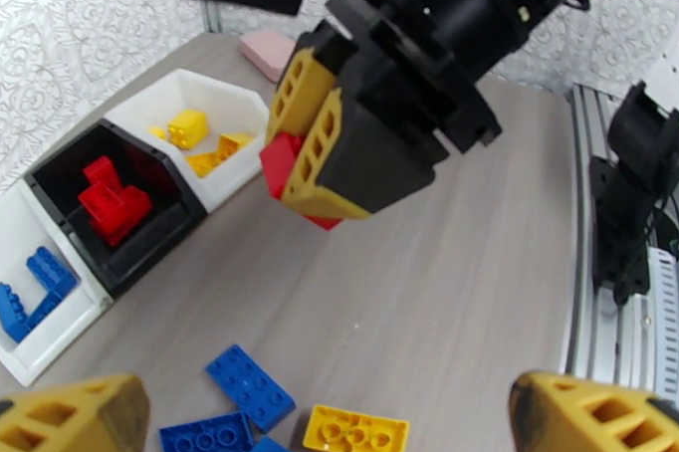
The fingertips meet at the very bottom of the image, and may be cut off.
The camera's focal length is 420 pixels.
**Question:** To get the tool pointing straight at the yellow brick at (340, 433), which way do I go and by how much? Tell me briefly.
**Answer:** About 0.011 metres to the right and 0.156 metres down.

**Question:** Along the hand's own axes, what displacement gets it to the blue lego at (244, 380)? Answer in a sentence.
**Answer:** Using the gripper's own axes, the move from the fingertips to the blue lego at (244, 380) is 0.055 metres to the left, 0.149 metres down and 0.123 metres forward.

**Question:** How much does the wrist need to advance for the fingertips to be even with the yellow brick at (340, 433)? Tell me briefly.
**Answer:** Still 0.084 metres.

